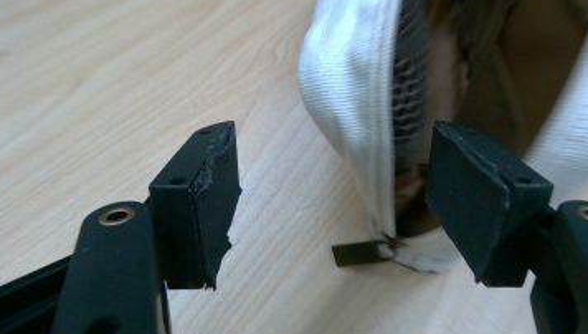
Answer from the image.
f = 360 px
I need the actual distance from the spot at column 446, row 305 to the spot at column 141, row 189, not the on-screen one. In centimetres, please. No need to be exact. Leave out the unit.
15
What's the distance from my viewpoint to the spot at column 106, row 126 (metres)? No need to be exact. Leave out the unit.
0.21
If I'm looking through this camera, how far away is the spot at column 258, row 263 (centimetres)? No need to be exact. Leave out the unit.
16
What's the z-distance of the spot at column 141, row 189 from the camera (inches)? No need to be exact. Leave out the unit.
7
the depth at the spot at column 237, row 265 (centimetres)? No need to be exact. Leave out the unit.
16
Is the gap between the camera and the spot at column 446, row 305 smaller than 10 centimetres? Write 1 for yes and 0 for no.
0
